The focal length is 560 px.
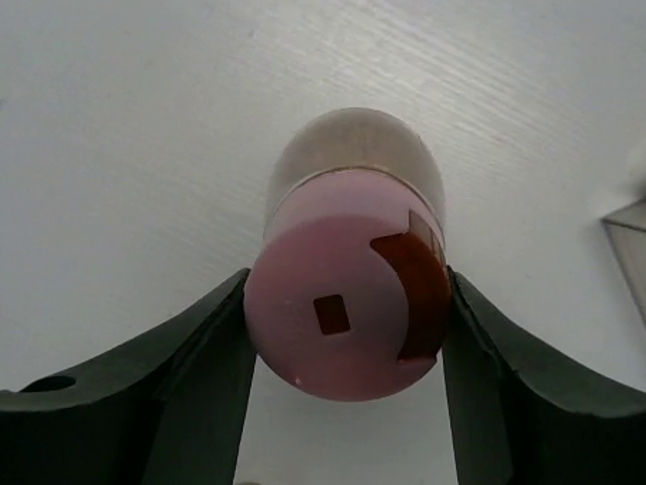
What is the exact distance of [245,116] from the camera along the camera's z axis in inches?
11.78

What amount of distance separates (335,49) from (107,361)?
0.773 feet

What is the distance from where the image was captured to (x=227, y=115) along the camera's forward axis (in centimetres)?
30.0

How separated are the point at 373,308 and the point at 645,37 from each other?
25.3cm

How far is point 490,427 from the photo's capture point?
88 millimetres

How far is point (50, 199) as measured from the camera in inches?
12.35

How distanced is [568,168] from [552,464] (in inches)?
10.36

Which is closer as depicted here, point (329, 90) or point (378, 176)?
point (378, 176)

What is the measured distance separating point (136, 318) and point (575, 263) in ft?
0.80

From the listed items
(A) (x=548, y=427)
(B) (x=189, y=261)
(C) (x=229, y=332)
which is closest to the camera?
(A) (x=548, y=427)

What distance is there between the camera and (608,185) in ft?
0.95

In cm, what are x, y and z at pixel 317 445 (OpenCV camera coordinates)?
(-0.2, 11.5, 32.2)

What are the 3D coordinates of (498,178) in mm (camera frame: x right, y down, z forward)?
(94, -35, 294)

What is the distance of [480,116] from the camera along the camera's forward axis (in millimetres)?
290

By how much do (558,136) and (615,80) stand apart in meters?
0.04

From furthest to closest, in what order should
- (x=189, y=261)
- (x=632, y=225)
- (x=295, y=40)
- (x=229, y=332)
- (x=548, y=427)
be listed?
1. (x=189, y=261)
2. (x=295, y=40)
3. (x=632, y=225)
4. (x=229, y=332)
5. (x=548, y=427)

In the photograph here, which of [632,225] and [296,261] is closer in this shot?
[296,261]

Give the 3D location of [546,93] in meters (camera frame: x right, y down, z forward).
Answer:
(0.119, -0.079, 0.285)

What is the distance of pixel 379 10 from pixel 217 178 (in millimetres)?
123

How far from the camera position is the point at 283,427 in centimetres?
32.2

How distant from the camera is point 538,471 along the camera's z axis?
2.52 inches

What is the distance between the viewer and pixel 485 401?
0.09 meters

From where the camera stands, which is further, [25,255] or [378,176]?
[25,255]
